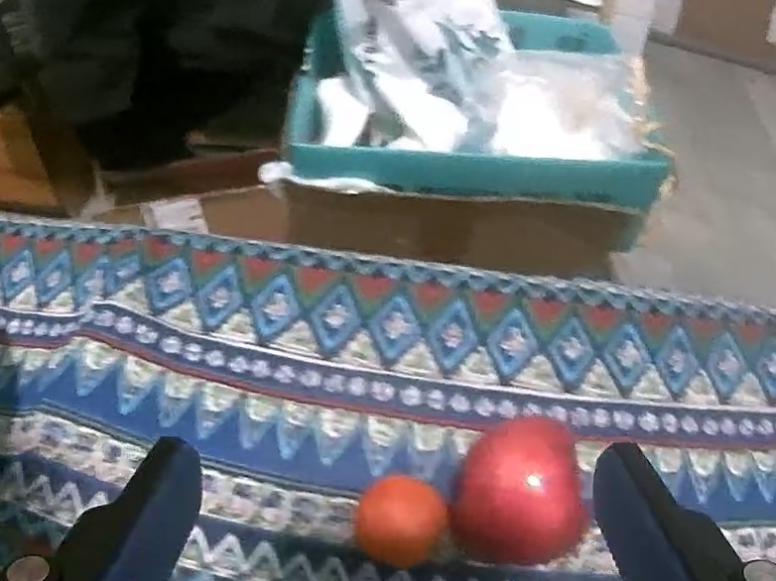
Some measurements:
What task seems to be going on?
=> Picking up fruit
The red apple at (519,492) is how far from the camera, in cm? Just the number.
=> 25
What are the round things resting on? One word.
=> Cloth
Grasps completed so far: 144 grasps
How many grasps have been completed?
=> 144 grasps have been completed so far.
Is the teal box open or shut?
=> Open, with things inside
